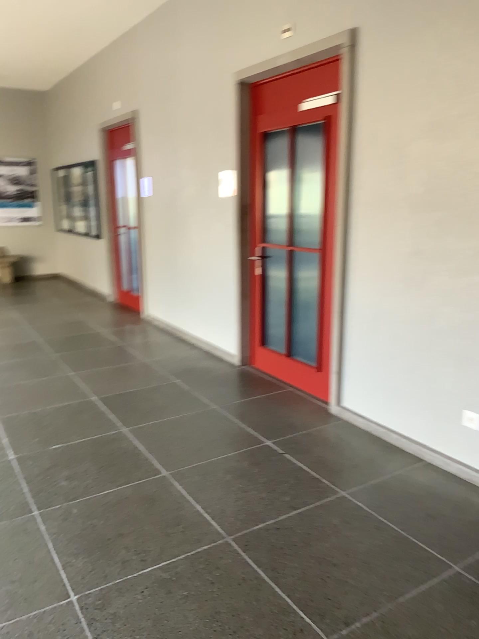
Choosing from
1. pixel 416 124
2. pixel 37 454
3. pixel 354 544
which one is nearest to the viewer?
pixel 354 544

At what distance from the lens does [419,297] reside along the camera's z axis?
3.02 m

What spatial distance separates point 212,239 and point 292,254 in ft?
3.41

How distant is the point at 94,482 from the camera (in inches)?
112

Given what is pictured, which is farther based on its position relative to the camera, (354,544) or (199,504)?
(199,504)

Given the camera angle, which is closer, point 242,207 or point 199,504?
point 199,504

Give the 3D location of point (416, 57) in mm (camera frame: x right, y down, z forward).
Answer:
(944, -1393, 2855)

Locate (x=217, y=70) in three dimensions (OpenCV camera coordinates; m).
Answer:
(-0.20, -2.14, 4.61)

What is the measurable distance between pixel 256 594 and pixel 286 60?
3333mm

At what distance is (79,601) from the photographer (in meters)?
2.02

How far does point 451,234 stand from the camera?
2789 millimetres

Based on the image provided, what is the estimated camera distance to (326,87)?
357cm

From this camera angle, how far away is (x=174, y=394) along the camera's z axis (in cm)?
410

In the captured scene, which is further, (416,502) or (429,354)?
(429,354)

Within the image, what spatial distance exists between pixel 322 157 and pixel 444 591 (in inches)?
106

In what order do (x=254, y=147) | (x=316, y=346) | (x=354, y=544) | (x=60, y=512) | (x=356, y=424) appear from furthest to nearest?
(x=254, y=147)
(x=316, y=346)
(x=356, y=424)
(x=60, y=512)
(x=354, y=544)

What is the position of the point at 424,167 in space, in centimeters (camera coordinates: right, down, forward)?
(99, -81, 289)

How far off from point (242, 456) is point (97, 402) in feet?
4.45

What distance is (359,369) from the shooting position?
3.53 metres

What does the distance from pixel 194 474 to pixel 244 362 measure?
1.91m

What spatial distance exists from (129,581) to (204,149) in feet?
12.5

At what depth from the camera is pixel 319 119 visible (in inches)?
143

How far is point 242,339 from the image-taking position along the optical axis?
474cm
